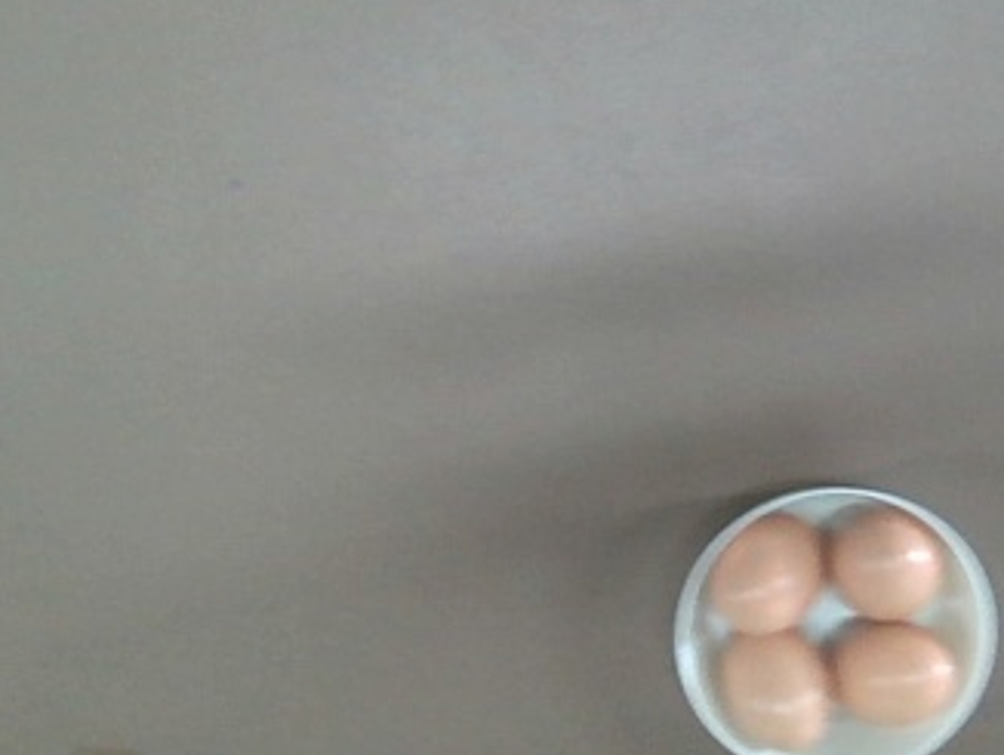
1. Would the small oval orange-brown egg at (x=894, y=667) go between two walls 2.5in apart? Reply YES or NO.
YES.
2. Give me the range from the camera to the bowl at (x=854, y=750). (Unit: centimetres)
46.8cm.
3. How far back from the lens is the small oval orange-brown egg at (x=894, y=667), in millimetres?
458mm.
